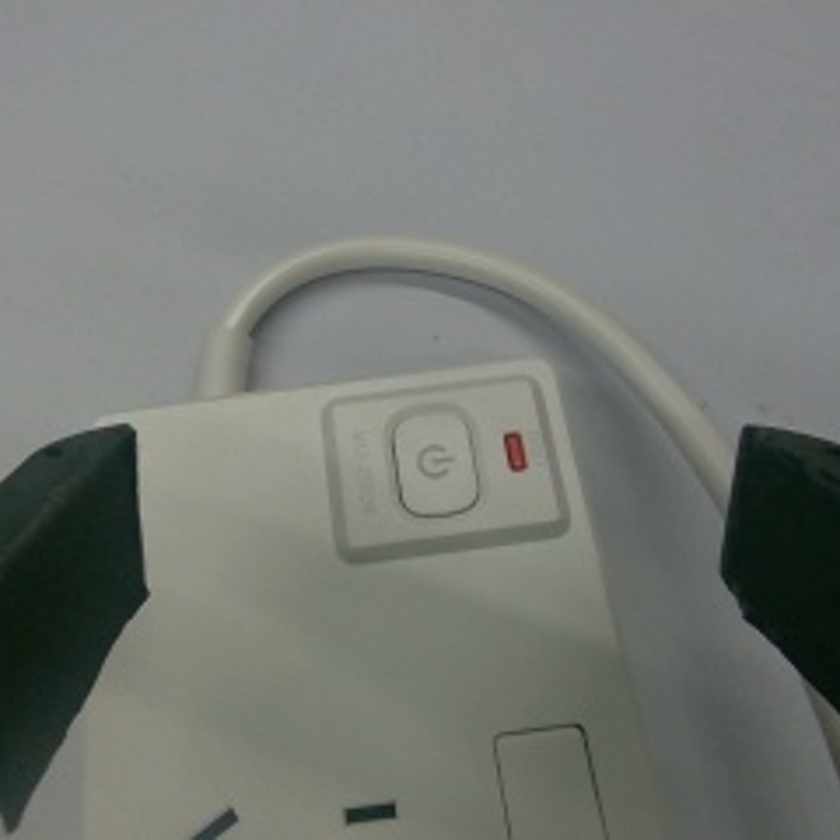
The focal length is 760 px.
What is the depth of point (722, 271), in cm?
16.8
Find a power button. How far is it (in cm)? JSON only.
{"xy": [428, 467], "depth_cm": 12.7}
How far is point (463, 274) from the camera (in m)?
0.165
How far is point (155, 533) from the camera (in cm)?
12.8
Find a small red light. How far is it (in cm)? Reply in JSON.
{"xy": [519, 456], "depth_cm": 12.7}
